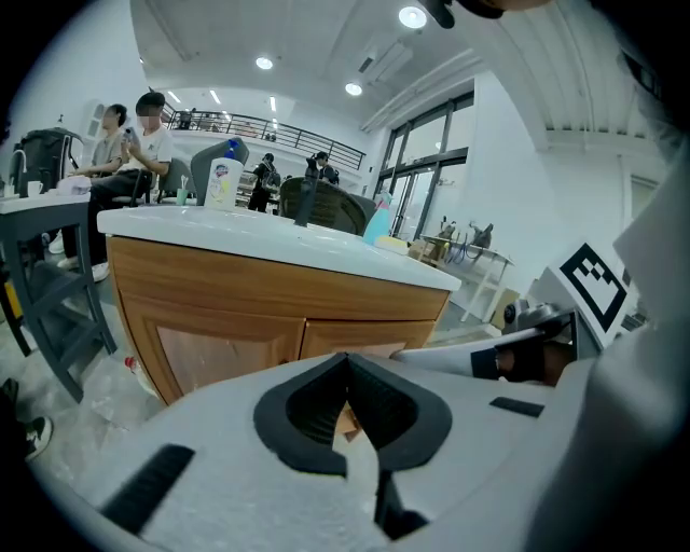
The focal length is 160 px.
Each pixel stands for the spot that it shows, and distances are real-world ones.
**Question:** I want to know how far the spot at column 257, row 256 is from the spot at column 481, row 205.
**Answer:** 2.86 metres

**Question:** Find a brown wood cabinet. Give the pixel, then the depth in metres.
**Answer:** column 270, row 286, 0.18 metres

